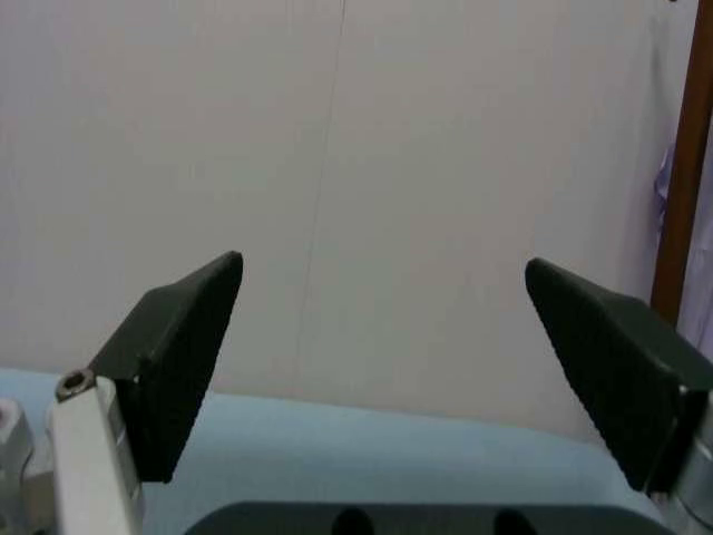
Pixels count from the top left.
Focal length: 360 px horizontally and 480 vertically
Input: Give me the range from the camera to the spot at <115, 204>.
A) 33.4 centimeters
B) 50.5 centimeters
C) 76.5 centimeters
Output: B
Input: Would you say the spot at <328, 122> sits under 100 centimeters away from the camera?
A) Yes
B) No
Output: A
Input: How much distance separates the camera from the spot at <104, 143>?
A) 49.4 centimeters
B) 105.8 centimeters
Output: A
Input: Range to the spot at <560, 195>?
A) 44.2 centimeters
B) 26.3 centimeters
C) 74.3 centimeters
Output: C
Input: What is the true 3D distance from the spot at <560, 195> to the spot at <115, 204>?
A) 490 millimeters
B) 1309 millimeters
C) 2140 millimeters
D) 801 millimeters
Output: D
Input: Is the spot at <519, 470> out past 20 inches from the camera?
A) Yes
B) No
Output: A
